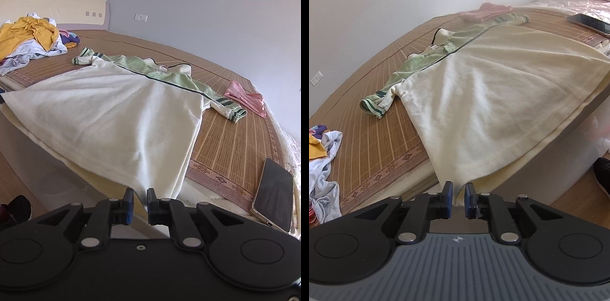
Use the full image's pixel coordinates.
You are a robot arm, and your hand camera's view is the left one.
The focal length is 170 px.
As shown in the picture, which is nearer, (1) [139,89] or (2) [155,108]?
(2) [155,108]

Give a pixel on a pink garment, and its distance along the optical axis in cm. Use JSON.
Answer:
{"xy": [248, 100], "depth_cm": 52.8}

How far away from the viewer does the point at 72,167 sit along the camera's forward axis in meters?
0.20

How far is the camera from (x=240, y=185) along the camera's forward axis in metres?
0.22

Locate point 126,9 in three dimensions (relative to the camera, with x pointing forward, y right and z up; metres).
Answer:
(1.688, -0.278, 1.861)

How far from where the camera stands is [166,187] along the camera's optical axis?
0.19 m

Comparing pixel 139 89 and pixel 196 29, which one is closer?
pixel 139 89

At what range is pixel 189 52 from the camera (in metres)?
1.70

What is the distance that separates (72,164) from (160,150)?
0.12 m

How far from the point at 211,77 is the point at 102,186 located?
2.513ft

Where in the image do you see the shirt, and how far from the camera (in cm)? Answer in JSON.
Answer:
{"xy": [107, 116], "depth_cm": 26.8}

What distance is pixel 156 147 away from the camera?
9.23 inches

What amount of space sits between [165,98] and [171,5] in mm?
1926

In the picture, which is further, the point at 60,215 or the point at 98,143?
the point at 98,143

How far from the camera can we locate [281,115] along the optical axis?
4.963 feet

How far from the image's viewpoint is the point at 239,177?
0.770ft

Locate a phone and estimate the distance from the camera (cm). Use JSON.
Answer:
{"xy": [273, 192], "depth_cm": 21.1}

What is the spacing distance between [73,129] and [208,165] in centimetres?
20.2

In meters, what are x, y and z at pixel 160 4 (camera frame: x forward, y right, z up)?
(1.500, 0.156, 1.737)

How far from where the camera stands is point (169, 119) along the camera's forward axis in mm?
297
